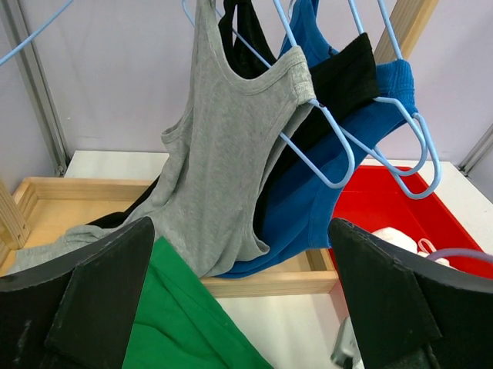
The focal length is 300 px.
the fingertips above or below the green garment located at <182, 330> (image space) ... above
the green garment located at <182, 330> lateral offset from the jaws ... left: 94 millimetres
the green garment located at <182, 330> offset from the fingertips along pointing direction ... 41 millimetres
